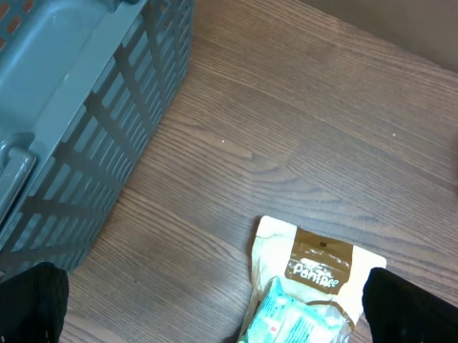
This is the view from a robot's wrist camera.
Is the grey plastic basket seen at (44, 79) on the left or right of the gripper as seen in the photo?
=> For the grey plastic basket seen at (44, 79), it's left.
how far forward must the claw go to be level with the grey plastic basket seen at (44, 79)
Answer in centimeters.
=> 36.9 cm or so.
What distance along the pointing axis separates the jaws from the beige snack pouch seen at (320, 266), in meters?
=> Around 0.201 m to go.
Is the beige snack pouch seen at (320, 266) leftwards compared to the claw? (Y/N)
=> N
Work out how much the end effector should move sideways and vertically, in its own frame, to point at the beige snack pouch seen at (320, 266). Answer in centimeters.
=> The sideways and vertical offset from the gripper's axis to the beige snack pouch seen at (320, 266) is 12.4 cm right and 18.1 cm down.
